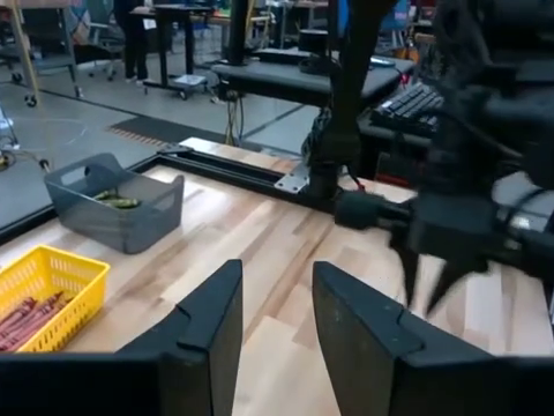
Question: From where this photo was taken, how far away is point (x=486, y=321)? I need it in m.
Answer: 0.490 m

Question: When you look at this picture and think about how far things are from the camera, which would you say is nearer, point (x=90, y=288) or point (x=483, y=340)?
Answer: point (x=90, y=288)

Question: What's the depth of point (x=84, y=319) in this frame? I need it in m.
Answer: 0.412 m

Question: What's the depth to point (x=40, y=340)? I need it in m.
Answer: 0.343 m

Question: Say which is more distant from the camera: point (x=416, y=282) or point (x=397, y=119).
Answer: point (x=397, y=119)

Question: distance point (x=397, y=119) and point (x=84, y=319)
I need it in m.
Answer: 0.791 m

